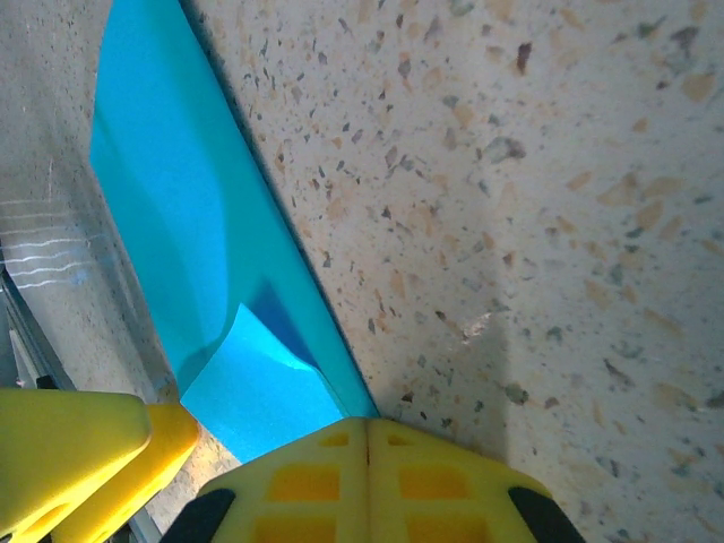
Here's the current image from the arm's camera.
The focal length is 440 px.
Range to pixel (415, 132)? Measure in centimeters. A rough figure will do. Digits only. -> 7
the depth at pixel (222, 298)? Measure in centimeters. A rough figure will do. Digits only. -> 13
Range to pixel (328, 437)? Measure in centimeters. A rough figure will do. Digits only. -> 8
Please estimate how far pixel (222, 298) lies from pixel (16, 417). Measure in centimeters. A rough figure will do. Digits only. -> 5
